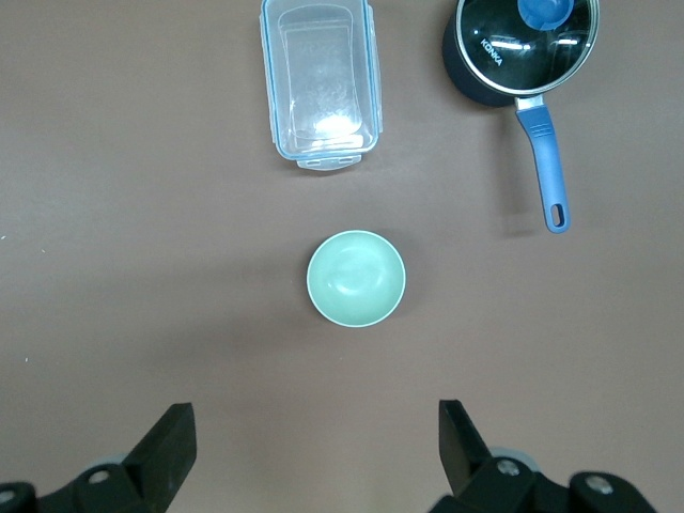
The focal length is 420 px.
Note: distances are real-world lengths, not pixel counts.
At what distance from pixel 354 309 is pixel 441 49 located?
0.385m

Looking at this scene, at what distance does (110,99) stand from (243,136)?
191 mm

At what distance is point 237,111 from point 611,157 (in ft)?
1.771

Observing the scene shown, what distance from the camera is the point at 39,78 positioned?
568 mm

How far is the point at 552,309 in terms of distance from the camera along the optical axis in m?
0.622

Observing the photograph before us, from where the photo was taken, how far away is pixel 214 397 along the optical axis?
63.3cm

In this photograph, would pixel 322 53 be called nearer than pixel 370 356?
Yes

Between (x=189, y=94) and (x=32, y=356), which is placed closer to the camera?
(x=189, y=94)

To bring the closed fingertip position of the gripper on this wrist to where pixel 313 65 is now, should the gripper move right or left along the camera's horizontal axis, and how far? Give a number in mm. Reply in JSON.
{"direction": "left", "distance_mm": 28}

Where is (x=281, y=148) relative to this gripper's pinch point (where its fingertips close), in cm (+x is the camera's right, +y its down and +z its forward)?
(-6.9, -19.8, 35.6)

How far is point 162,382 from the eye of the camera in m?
0.629

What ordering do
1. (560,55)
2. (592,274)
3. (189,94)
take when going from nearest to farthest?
(560,55)
(189,94)
(592,274)

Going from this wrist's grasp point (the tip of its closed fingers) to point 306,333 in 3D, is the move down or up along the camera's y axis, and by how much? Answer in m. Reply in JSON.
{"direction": "down", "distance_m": 0.054}

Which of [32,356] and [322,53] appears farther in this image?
[32,356]

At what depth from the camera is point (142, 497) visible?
0.362 feet

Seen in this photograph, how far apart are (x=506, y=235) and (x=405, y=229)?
0.149 m

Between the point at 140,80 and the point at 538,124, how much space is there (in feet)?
1.747

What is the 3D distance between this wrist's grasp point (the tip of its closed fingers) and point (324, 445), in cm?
53.6

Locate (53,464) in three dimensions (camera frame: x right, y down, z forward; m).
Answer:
(-0.456, 0.324, 0.643)

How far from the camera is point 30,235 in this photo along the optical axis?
1.955 ft

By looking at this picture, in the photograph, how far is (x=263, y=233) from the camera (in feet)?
1.979

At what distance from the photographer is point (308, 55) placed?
1.681 ft

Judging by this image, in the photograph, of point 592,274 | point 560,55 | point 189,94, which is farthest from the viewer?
point 592,274

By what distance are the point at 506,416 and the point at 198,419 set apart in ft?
1.573

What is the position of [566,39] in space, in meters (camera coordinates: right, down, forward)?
(0.269, -0.265, 0.495)

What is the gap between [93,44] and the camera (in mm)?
564

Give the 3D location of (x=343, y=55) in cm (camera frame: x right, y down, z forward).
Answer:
(-0.1, -25.3, 51.3)
